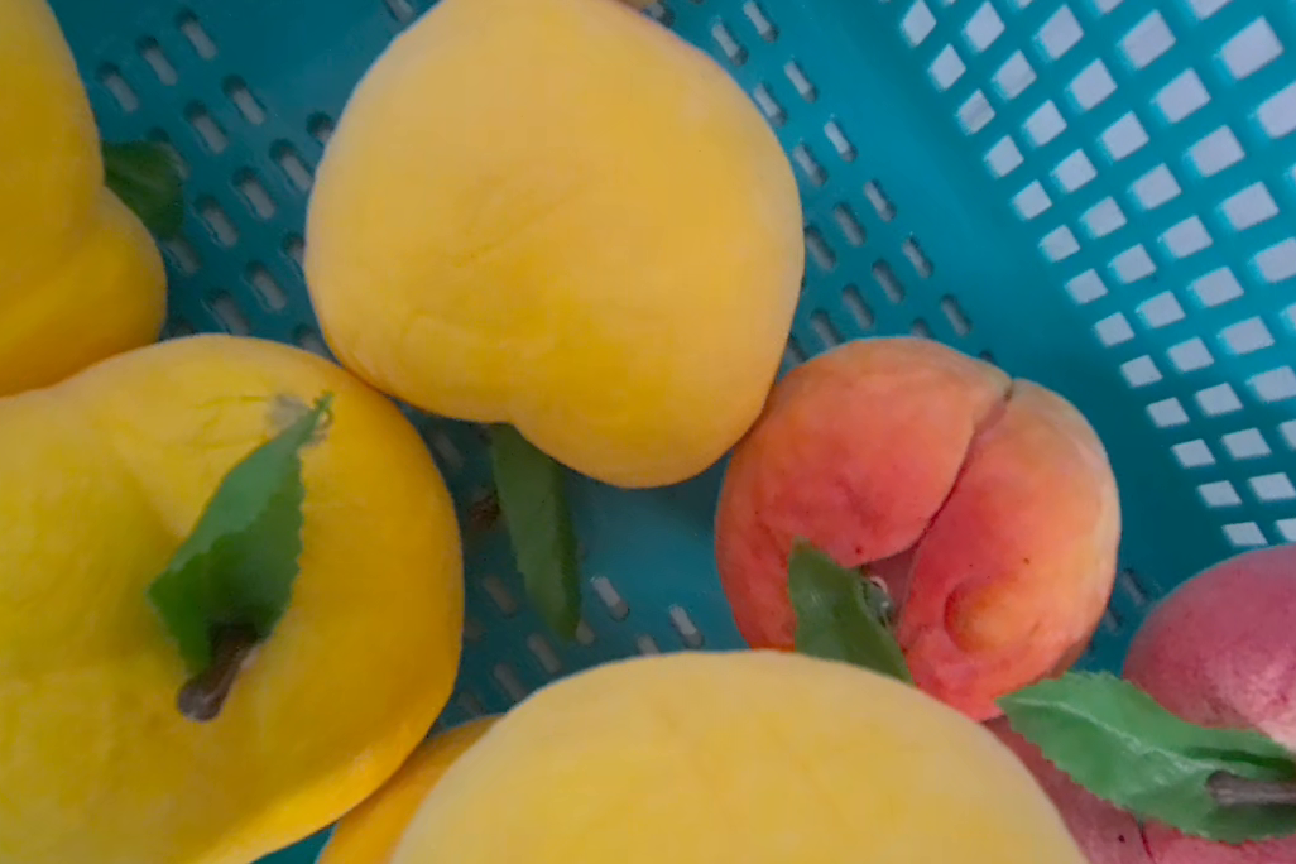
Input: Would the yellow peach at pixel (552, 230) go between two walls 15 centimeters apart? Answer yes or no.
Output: yes
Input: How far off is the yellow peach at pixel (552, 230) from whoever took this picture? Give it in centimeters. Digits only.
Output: 11.1
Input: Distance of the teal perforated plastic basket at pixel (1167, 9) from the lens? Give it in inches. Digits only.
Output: 5.6
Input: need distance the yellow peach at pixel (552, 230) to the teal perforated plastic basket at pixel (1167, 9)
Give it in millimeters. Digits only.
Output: 108
